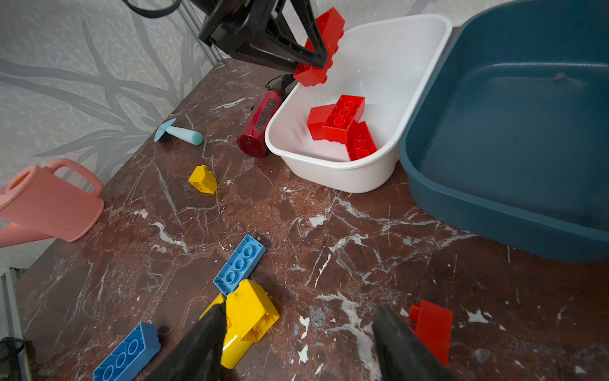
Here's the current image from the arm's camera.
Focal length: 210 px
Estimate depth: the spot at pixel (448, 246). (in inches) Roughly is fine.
~8 inches
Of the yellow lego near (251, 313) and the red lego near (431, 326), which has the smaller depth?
The red lego
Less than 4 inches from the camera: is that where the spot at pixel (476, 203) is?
No
